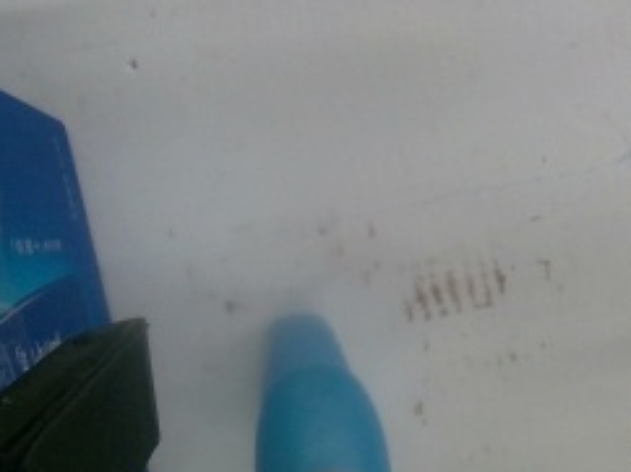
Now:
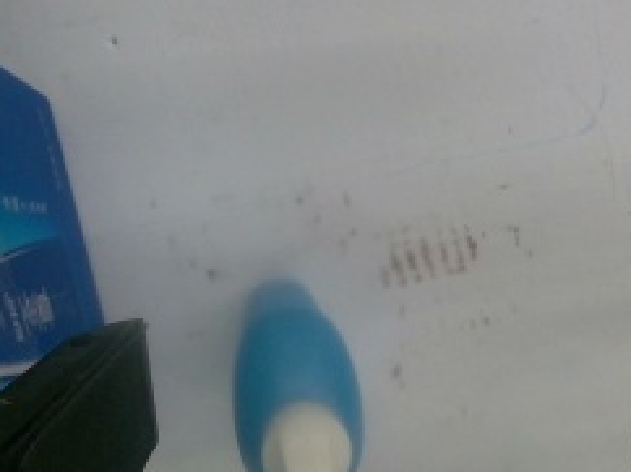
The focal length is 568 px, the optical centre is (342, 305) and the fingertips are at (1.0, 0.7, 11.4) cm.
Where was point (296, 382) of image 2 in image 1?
[323, 450]
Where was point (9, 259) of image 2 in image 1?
[20, 309]
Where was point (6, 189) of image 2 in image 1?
[19, 231]
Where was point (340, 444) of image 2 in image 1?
out of view
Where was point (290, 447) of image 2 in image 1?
out of view
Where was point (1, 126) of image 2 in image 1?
[15, 164]
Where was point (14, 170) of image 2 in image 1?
[28, 209]
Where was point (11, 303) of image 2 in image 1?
[23, 357]
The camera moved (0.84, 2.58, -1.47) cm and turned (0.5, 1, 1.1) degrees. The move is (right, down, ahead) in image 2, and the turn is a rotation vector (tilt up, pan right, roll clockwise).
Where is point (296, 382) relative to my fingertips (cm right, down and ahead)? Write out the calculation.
In image 1: (323, 450)
Lens distortion: small
Corrected for the turn = (323, 450) rotated by (-0.5, -1, -1.1) degrees = (316, 456)
Disparity in y = 456 - 382 = 74 px
Pixels from centre = 456 - 305 = 151 px
Depth = (focal length · move down - pixels from centre · move ahead) / disparity = (568 · 2.58 - 151 · (-1.47)) / 74 = (1465.44 - (-221.97)) / 74 = 1687.41 / 74 = 22.8 cm
Right of the camera = (x - centre x) · depth / focal length = (296 - 342) · 22.8 / 568 = -1.8 cm
Down from the camera = (y - centre y) · depth / focal length = (382 - 305) · 22.8 / 568 = 3.1 cm
From the fingertips = (right, down, depth) - fingertips = (-1.8, 3.1, 22.8) - (1.0, 0.7, 11.4) = (-2.8, 2.4, 11.4) cm
If I closed now, would that point be between the fingertips? no
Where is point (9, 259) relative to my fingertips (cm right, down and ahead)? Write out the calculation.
In image 1: (20, 309)
Lens distortion: small
Corrected for the turn = (20, 309) rotated by (-0.5, -1, -1.1) degrees = (7, 320)
Disparity in y = 320 - 259 = 61 px
Pixels from centre = 320 - 305 = 15 px
Depth = (focal length · move down - pixels from centre · move ahead) / disparity = (568 · 2.58 - 15 · (-1.47)) / 61 = (1465.44 - (-22.05)) / 61 = 1487.49 / 61 = 24.4 cm
Right of the camera = (x - centre x) · depth / focal length = (9 - 342) · 24.4 / 568 = -14.3 cm
Down from the camera = (y - centre y) · depth / focal length = (259 - 305) · 24.4 / 568 = -2.0 cm
From the fingertips = (right, down, depth) - fingertips = (-14.3, -2.0, 24.4) - (1.0, 0.7, 11.4) = (-15.3, -2.7, 13.0) cm
If I closed now, would that point be between the fingertips? no
